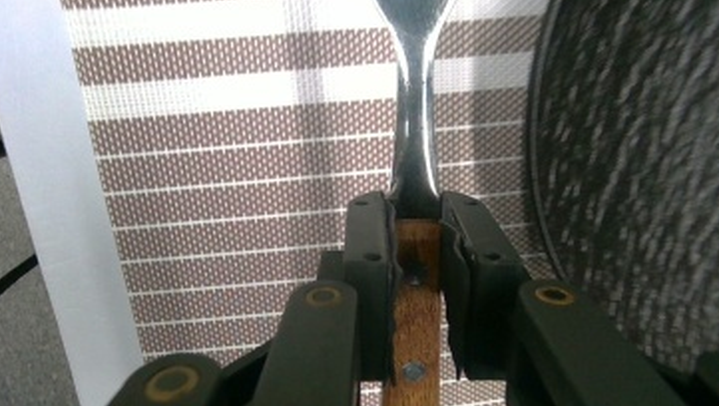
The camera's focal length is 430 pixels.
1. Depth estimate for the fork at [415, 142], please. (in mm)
About 98mm
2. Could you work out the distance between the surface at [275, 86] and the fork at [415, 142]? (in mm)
About 66mm
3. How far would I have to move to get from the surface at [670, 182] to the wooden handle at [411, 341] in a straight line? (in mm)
About 118mm
